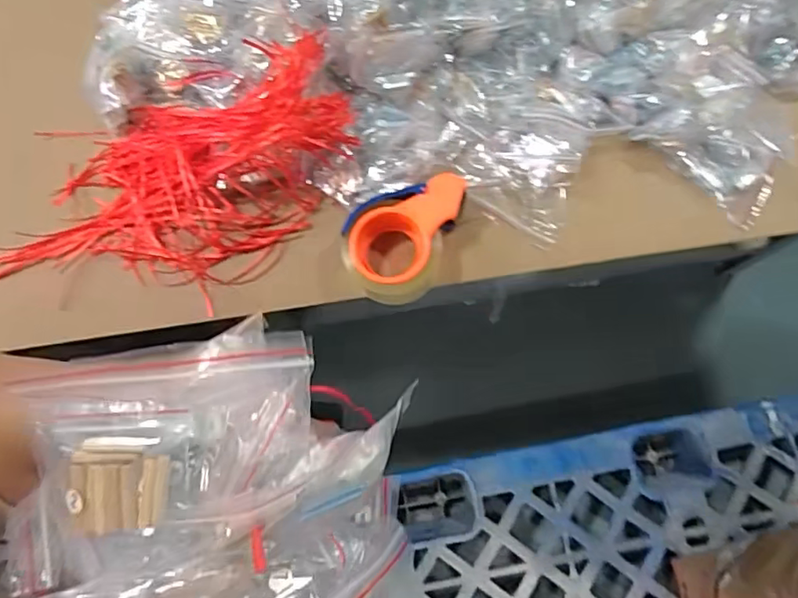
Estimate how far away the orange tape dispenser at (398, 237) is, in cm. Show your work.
Opposite edges: (404, 187), (404, 302)
Physical size ~ 12.5 cm
Apparent size = 302 - 187 = 115 px
Focal length ~ 560 px
Depth = focal length * physical size / apparent size = 560 * 12.5 / 115 = 60.9 cm
